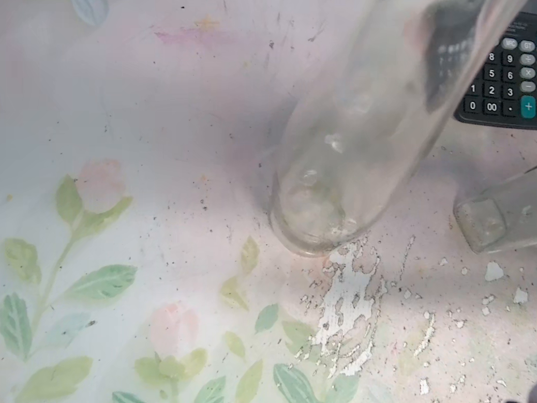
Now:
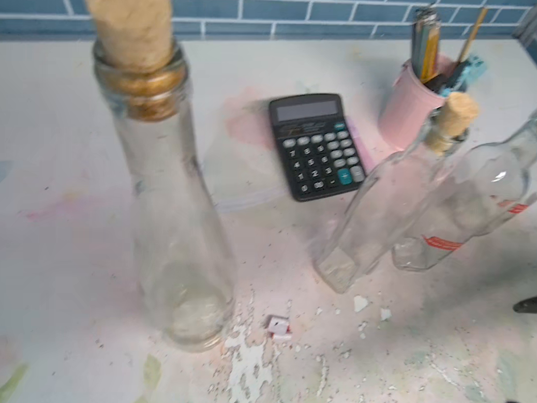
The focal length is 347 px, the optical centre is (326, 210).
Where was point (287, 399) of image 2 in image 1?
[380, 344]
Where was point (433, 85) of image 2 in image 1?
out of view
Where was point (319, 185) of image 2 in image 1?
[491, 107]
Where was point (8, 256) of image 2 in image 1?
[132, 74]
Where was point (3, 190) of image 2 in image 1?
out of view
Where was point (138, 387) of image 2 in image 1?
[233, 267]
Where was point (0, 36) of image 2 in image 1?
out of view
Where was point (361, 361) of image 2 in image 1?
[474, 338]
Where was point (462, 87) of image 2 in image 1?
out of view
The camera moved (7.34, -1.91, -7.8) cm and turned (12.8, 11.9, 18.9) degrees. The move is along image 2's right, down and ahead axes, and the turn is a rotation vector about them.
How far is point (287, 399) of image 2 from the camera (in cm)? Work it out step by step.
Match in image 1: (380, 344)
Lens distortion: small, but non-square pixels can throw off triangulation
Depth ≈ 36.7 cm
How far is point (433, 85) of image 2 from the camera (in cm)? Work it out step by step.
Match in image 1: out of view, so can't triangulate
Depth ≈ 47.8 cm
